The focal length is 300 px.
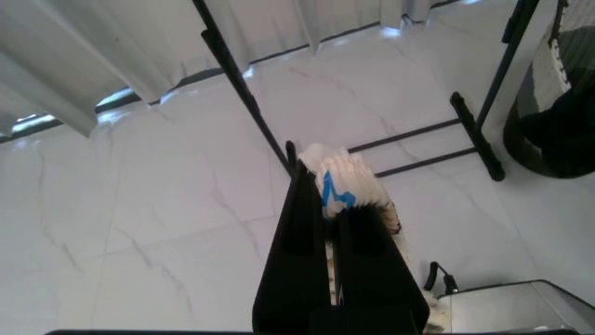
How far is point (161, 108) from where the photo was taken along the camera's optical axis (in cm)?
168.7

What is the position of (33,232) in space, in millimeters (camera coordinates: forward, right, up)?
(1473, -1297, -308)

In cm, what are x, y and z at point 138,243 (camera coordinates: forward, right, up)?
(129.4, -67.7, -31.8)

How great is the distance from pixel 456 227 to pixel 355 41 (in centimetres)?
104.6

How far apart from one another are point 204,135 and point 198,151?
91mm

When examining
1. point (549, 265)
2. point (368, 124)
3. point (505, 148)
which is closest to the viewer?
point (549, 265)

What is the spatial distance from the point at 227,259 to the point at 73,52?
3.993 ft

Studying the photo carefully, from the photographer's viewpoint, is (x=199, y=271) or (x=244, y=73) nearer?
(x=199, y=271)

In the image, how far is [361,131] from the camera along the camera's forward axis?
1.298 meters

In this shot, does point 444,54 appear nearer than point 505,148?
No

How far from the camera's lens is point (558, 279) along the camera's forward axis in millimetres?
889

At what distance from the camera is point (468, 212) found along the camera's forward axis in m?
1.035

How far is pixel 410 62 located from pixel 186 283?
1362 millimetres

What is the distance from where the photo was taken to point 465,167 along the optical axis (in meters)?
1.113

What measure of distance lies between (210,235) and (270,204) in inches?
10.81

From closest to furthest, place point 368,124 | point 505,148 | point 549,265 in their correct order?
1. point 549,265
2. point 505,148
3. point 368,124

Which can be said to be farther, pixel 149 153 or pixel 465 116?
pixel 149 153

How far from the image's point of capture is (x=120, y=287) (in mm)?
1211

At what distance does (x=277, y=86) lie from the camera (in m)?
1.548

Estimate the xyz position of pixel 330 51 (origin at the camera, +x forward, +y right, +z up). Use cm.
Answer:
(157.4, 17.8, 61.5)

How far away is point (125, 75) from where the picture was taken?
150.5 cm

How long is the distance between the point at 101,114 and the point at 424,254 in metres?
1.858

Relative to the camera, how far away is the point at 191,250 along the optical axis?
1.218 meters
